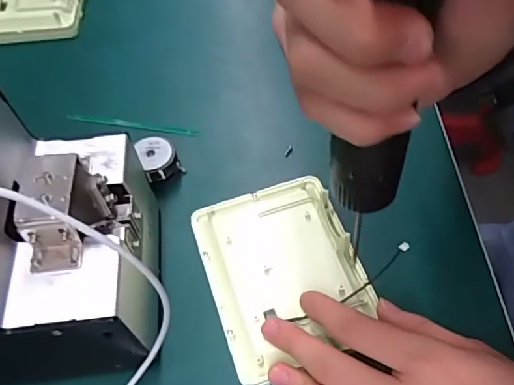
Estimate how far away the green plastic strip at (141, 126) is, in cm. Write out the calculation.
Edge pixels: (67, 116), (198, 135)
True size ≈ 11.2 cm
Size in pixels = sqrt((198 - 67)^2 + (135 - 116)^2) = 132 px
Focal length ≈ 480 px
Depth = focal length * true size / size in pixels = 480 * 11.2 / 132 = 40.7 cm
